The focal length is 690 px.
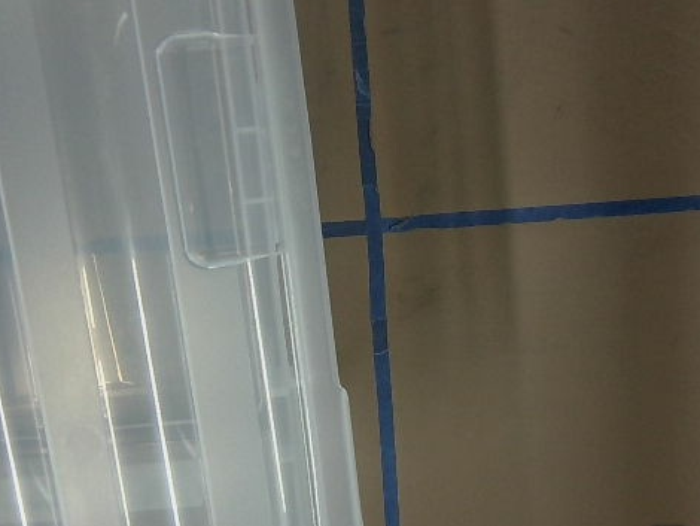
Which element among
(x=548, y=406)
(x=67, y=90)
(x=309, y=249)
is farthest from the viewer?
(x=548, y=406)

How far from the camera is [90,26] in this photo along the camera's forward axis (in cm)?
42.3

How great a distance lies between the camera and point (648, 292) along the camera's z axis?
0.45m

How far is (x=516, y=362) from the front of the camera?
1.505ft

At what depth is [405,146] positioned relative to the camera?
1.455 ft

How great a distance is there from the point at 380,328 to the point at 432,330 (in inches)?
1.37

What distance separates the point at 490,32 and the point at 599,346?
0.22 meters

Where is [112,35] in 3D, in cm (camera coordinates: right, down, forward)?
(-14.0, -13.4, 42.1)

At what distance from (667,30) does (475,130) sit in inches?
5.41

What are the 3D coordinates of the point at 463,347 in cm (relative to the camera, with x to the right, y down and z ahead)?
(7.7, 5.7, 45.8)

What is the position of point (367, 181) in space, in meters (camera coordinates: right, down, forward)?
(0.011, -0.053, 0.446)

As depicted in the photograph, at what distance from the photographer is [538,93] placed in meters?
0.44

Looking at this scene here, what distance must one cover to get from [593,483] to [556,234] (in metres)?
0.18

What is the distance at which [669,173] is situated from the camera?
0.44m

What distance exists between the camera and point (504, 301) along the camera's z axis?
0.45 metres

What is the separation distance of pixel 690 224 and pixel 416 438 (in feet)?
0.77

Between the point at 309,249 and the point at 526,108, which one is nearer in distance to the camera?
the point at 309,249

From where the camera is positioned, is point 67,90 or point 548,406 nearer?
point 67,90

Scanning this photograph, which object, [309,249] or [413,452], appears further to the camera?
[413,452]

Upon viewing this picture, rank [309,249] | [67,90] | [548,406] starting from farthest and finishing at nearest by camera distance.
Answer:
1. [548,406]
2. [67,90]
3. [309,249]

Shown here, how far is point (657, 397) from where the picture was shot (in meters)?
0.46

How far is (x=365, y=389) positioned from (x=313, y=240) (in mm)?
178

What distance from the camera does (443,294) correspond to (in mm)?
454
